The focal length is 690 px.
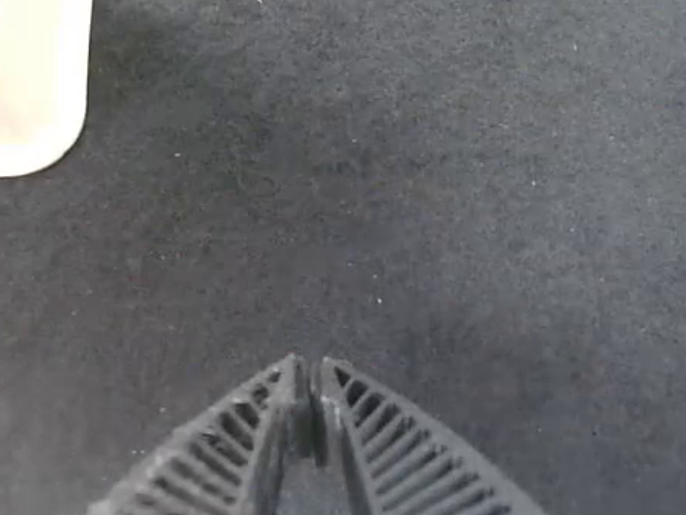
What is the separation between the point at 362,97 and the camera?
190mm

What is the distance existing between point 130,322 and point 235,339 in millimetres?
26

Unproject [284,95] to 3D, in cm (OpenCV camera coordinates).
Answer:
(-1.6, -4.4, 19.1)

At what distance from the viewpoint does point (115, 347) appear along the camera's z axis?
17.1cm

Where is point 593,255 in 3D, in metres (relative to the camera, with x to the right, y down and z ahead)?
(0.063, -0.001, 0.173)

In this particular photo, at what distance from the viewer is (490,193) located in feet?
0.589

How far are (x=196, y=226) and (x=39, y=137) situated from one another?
4.8cm

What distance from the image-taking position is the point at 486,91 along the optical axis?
189 mm

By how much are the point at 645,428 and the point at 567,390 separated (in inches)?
0.76

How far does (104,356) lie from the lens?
6.73 inches

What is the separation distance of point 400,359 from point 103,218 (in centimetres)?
8.5

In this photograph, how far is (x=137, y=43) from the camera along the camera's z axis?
0.651 ft

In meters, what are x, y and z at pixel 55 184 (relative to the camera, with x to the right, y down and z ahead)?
(-0.075, -0.019, 0.186)

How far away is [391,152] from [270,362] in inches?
2.50

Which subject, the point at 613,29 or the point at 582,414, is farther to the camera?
the point at 613,29

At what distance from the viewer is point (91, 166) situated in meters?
0.187

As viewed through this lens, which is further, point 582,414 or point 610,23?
point 610,23

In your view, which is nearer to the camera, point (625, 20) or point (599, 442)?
point (599, 442)

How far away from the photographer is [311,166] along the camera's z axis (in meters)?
0.184

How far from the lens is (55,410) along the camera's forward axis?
16.7 cm
